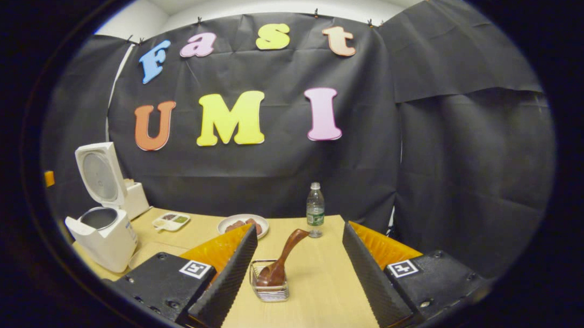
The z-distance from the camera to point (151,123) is 68.2 cm.
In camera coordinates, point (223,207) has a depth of 79.1 cm.
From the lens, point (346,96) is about 75.4 cm away.
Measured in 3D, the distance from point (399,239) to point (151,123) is 153.3 cm.
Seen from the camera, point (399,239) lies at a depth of 72.6 cm.
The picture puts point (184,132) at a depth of 73.1 cm.
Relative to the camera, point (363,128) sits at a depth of 79.8 cm.
